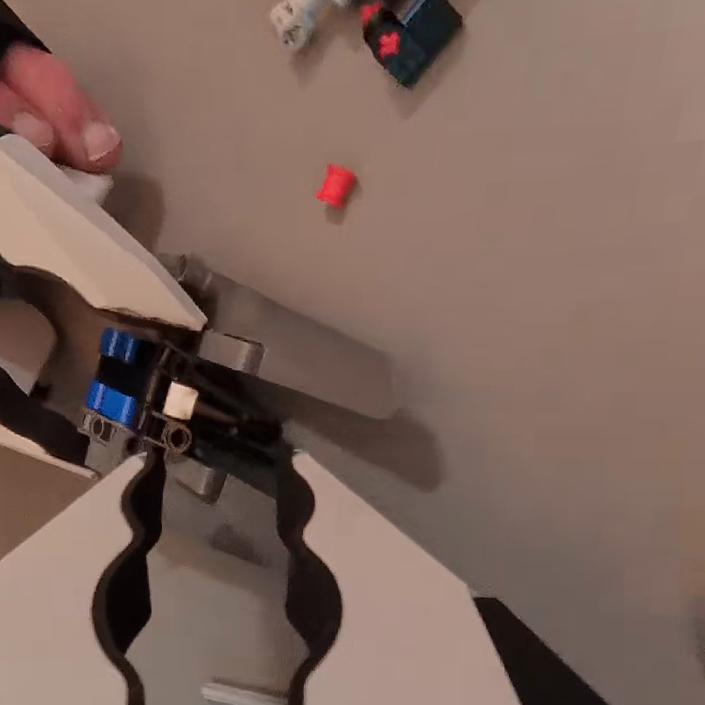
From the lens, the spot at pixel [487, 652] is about 0.08 m away.
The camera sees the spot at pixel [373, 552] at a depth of 0.10 m.
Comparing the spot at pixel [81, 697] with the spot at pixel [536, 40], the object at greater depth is the spot at pixel [536, 40].
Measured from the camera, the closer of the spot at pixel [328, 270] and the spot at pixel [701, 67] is the spot at pixel [701, 67].
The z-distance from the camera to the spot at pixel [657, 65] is 0.15 m.
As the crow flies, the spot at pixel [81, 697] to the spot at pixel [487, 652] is 0.05 m.
